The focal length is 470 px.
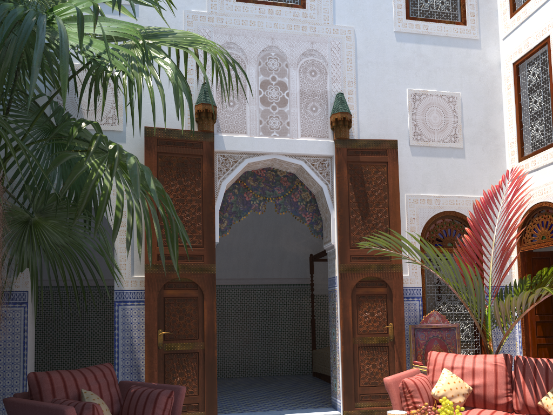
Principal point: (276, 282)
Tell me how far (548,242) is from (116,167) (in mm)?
3614

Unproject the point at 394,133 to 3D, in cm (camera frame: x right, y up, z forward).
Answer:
(111, 140, 444)

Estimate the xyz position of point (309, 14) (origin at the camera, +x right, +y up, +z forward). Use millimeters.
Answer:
(300, 2463, 4350)

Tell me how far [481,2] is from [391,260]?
2833 millimetres

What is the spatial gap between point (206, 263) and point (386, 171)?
1.81 metres

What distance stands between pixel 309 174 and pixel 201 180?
38.5 inches

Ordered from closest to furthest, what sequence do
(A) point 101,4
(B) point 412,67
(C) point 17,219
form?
(C) point 17,219, (A) point 101,4, (B) point 412,67

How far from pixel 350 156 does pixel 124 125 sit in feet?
6.45

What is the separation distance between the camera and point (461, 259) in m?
3.60

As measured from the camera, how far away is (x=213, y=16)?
4178 mm

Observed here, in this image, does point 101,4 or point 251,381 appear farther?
point 251,381

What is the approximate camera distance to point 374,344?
415 cm

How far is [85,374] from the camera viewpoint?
2830mm

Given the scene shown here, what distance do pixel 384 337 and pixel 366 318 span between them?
0.23 m

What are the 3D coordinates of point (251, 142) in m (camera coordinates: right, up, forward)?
(-0.22, 1.22, 4.15)

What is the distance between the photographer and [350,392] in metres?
4.09

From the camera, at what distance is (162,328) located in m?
3.81

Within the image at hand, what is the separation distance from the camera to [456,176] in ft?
14.8

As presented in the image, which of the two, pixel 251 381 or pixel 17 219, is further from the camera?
pixel 251 381

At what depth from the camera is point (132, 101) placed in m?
2.54

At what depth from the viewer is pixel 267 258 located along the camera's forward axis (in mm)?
6943

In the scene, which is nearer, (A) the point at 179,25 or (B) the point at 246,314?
(A) the point at 179,25

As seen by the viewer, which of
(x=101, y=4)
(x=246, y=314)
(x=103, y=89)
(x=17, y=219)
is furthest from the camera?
(x=246, y=314)
